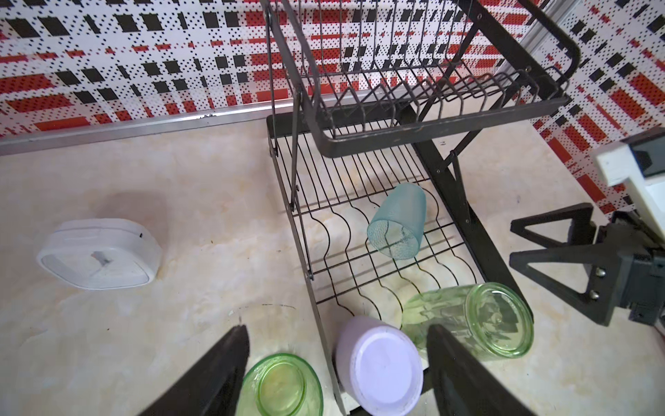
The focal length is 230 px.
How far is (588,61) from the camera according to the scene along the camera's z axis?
0.540 m

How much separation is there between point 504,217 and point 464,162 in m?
0.132

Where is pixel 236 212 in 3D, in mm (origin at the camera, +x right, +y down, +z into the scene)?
(-164, 11, 379)

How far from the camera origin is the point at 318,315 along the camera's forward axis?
0.332 metres

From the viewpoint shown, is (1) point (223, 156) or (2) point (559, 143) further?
(2) point (559, 143)

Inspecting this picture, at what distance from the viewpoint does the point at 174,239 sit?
1.133ft

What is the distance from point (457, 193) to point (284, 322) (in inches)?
13.21

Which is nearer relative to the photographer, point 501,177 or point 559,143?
point 501,177

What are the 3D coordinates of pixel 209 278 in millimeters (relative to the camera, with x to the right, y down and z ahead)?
(-182, 97, 332)

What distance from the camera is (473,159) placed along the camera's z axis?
0.525m

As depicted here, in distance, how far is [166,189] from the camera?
1.228 ft

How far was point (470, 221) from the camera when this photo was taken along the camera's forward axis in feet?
1.258

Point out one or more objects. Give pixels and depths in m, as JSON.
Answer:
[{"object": "white square clock", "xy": [99, 253], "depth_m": 0.257}]

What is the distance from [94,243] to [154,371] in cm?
15.8

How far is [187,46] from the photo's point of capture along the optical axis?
381 mm

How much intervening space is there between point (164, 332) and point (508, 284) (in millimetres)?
479

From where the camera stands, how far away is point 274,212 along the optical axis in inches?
15.37
